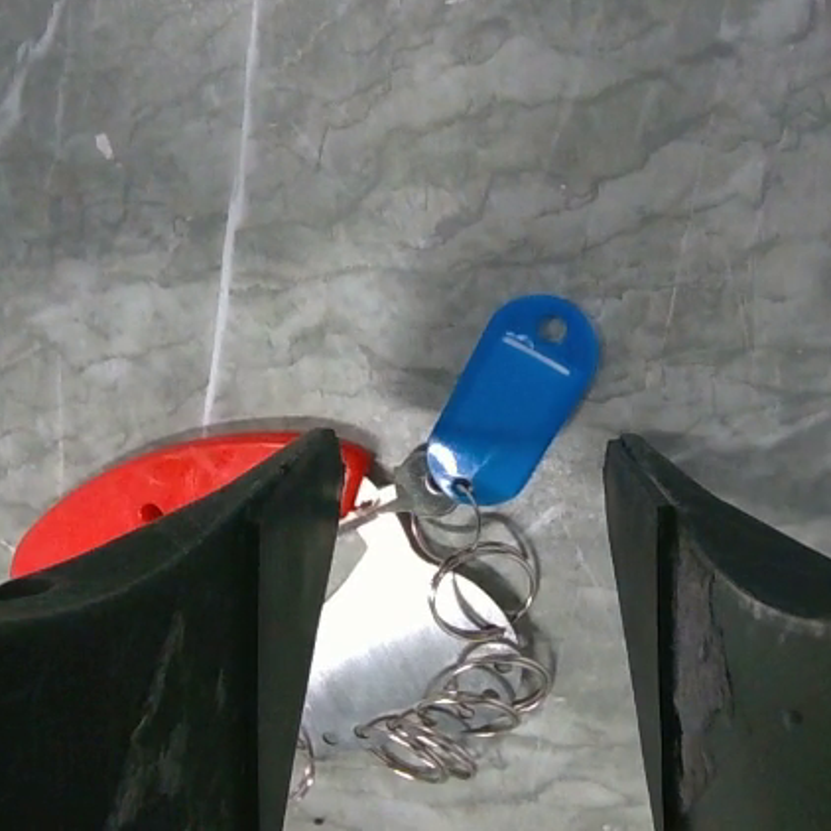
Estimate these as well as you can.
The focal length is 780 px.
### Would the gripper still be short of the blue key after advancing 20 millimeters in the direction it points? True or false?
False.

